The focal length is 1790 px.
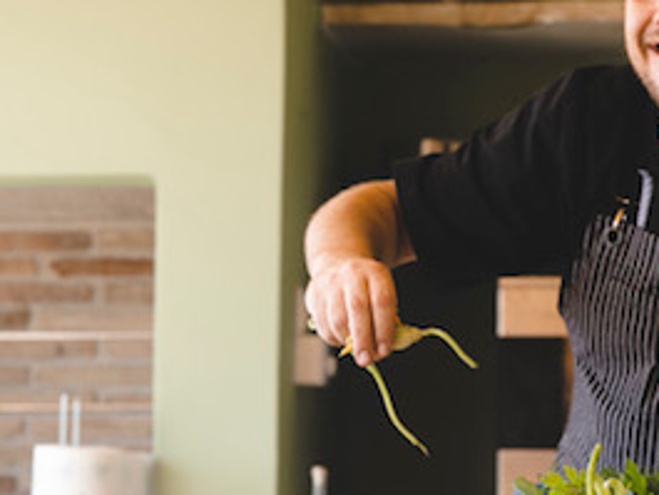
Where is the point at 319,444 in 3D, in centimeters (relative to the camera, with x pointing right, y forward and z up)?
(-2, 413, -45)

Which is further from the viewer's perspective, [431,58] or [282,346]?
[431,58]

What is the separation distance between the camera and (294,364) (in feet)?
12.5

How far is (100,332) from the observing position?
4.17 m

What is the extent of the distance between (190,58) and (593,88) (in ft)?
5.16

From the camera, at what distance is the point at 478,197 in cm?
233

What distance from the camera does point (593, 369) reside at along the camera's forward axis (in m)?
2.29

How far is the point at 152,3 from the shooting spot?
12.3 ft

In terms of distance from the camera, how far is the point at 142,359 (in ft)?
13.7

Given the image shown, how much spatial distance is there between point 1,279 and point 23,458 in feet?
1.37

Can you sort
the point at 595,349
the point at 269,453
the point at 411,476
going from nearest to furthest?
the point at 595,349 < the point at 269,453 < the point at 411,476

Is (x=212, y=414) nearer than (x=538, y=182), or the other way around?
(x=538, y=182)

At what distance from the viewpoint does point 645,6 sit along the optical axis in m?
2.13

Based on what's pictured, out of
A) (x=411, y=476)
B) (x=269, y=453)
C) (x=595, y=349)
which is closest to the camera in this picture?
(x=595, y=349)

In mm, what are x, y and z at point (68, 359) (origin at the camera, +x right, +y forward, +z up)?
(-598, 4177, -257)

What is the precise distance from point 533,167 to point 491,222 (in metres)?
0.09

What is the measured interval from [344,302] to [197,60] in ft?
6.86

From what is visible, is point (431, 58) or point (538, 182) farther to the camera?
point (431, 58)

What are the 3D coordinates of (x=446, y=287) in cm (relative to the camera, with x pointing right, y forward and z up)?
(16, 241, -5)

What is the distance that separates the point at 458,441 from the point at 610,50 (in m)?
1.01

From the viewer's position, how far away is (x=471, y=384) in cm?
436

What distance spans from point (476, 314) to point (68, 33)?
48.1 inches

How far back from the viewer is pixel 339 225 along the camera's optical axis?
215cm
